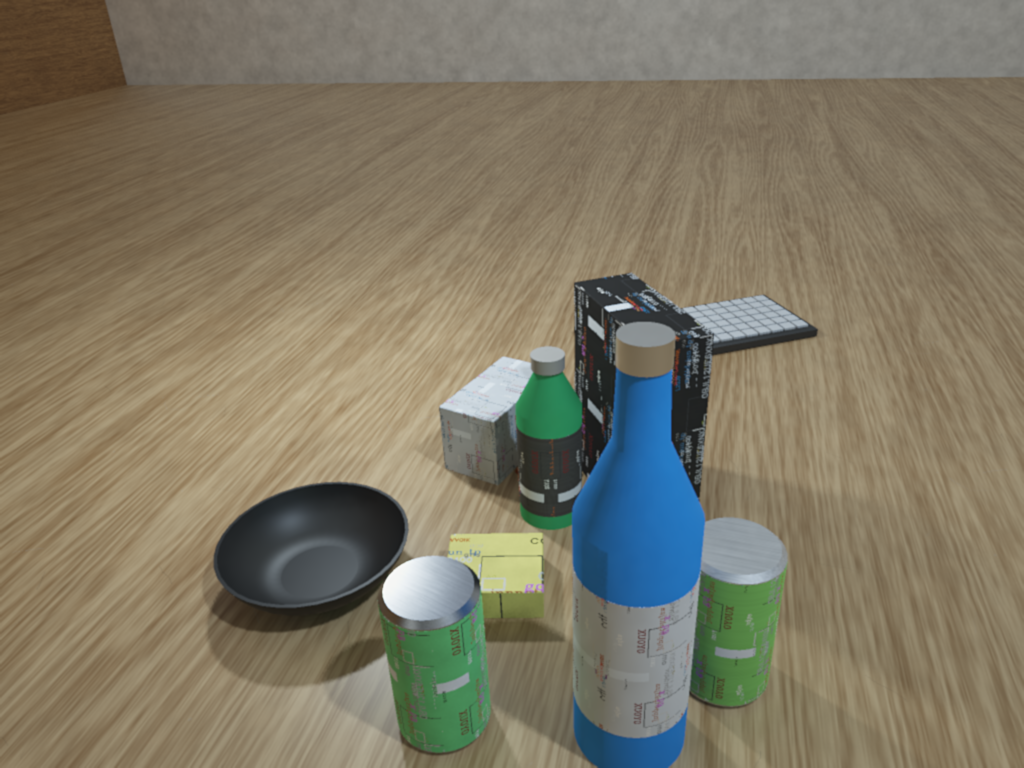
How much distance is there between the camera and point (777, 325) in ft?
3.498

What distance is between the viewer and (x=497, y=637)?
2.045 feet

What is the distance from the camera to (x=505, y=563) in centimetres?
65.6

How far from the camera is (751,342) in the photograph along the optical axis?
1.040 meters

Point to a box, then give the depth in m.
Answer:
(484, 422), 0.771 m

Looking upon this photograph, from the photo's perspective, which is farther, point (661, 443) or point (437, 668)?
point (437, 668)

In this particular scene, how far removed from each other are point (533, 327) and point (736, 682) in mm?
670

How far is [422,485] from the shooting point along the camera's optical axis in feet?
2.647

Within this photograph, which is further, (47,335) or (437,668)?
(47,335)

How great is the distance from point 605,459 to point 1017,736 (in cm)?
35.9

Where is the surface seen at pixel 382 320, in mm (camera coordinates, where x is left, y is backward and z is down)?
(194, -1179, -95)

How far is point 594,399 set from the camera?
2.435ft

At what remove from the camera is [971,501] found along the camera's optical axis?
2.450ft

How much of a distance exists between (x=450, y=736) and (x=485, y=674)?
0.046m

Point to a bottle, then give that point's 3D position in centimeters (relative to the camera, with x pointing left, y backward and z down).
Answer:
(636, 571), at (-6.8, -42.9, 10.2)

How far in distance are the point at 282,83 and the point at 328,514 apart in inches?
129.39

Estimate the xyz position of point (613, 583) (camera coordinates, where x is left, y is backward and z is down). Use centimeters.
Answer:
(-5.6, -43.8, 11.1)

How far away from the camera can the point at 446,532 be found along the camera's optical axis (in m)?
0.740
